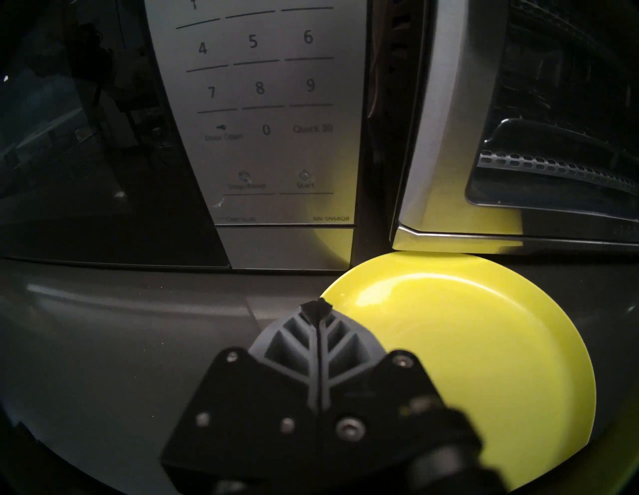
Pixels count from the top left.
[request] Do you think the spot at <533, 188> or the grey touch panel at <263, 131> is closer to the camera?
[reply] Of the grey touch panel at <263, 131> and the spot at <533, 188>, the one nearer the lens is the grey touch panel at <263, 131>.
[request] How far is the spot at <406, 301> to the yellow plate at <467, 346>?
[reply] The estimated distance from the yellow plate at <467, 346> to the spot at <406, 301> is 4.9 centimeters.
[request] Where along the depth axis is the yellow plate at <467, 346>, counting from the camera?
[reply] The depth at the yellow plate at <467, 346> is 14.4 centimeters.
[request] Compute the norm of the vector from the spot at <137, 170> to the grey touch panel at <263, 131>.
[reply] The actual distance between the spot at <137, 170> and the grey touch panel at <263, 131> is close to 7.5 centimeters.
